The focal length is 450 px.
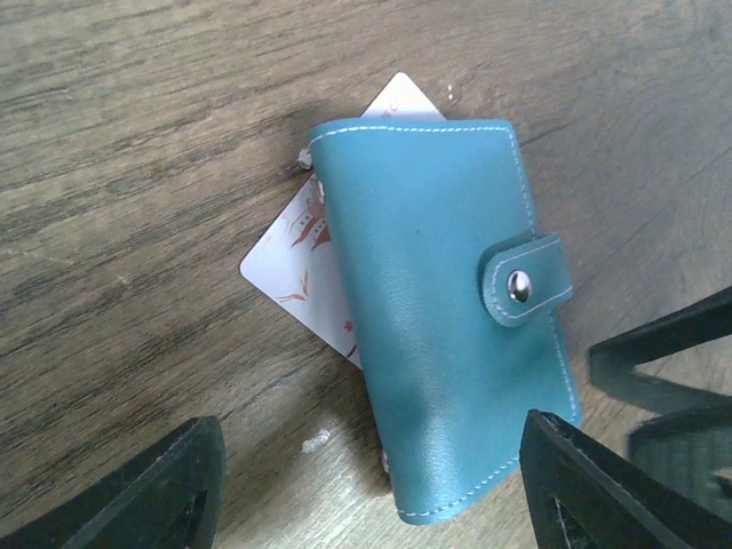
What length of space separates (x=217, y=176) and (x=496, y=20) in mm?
128

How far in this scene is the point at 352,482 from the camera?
4.89 inches

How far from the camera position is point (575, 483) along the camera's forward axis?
7.1cm

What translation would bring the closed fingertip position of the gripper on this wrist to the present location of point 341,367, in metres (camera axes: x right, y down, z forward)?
(-0.009, -0.010, 0.031)

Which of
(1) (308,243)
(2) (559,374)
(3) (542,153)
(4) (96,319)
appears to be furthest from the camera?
(3) (542,153)

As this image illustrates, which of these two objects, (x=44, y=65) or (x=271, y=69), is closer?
(x=44, y=65)

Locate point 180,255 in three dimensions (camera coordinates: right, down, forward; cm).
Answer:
(-4.6, -0.6, 10.9)

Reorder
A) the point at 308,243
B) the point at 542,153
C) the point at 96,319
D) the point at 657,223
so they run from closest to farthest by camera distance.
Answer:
the point at 96,319 < the point at 308,243 < the point at 542,153 < the point at 657,223

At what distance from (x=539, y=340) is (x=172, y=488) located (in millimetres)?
111

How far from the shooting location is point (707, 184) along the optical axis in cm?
23.7

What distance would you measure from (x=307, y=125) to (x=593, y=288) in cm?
13.1

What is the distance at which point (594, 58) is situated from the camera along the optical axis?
0.653 feet

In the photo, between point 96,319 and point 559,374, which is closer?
point 96,319

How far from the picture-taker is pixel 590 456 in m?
0.071

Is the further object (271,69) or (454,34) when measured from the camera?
(454,34)

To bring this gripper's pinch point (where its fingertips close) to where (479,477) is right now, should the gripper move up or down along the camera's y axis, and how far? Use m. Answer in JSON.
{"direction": "down", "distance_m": 0.019}

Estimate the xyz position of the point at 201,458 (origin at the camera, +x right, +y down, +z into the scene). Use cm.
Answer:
(-3.2, 3.4, 8.3)

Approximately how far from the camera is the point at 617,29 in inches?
8.30

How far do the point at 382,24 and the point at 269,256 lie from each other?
8.7 cm

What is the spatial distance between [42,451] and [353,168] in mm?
92

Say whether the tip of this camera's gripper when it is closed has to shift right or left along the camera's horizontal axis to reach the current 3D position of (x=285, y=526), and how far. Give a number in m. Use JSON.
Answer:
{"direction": "left", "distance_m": 0.023}

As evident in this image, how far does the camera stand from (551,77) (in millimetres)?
184

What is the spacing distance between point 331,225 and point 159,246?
4.2 centimetres

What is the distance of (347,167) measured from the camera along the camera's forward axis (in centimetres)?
11.1

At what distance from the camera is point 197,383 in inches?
4.24

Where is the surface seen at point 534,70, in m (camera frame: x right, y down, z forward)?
(0.066, -0.084, 0.179)

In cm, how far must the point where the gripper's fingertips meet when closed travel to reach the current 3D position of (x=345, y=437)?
3.2
